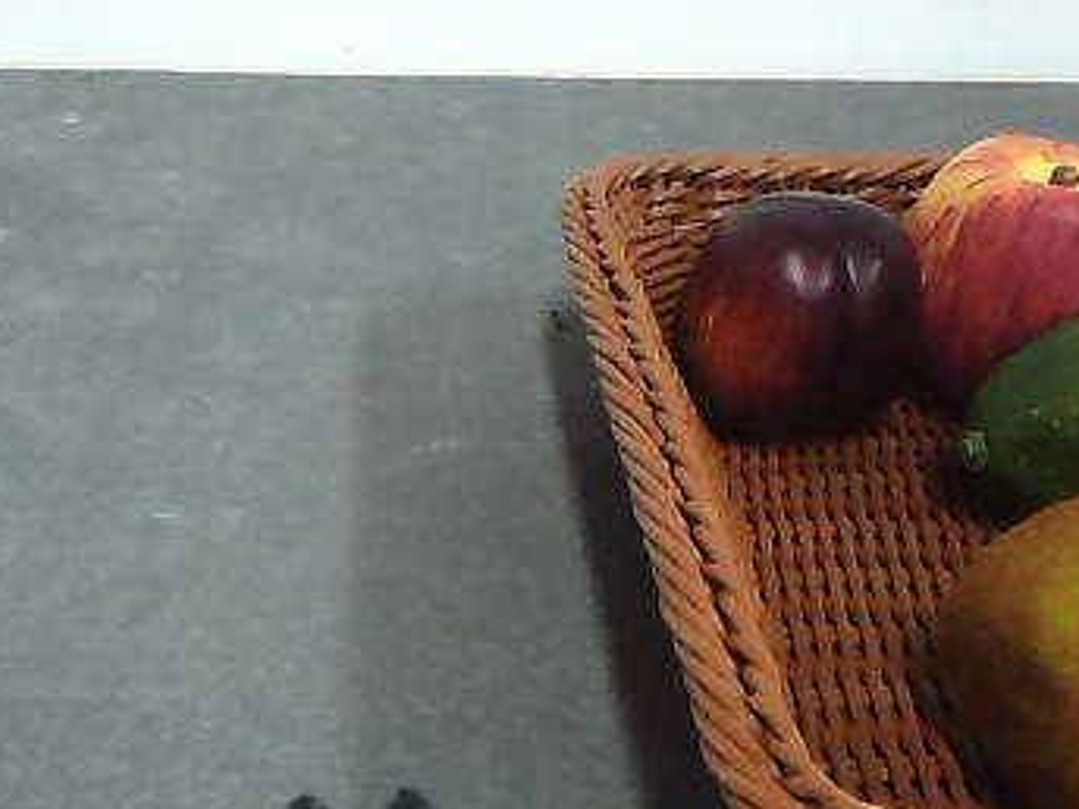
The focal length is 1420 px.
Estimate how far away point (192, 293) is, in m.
0.498
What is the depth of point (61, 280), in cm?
50.5
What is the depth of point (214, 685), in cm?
32.1
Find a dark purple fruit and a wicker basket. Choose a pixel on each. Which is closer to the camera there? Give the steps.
Dark purple fruit: at (801, 308), depth ~ 35.9 cm
Wicker basket: at (807, 776), depth ~ 20.7 cm
Depths: 20.7 < 35.9
Answer: wicker basket
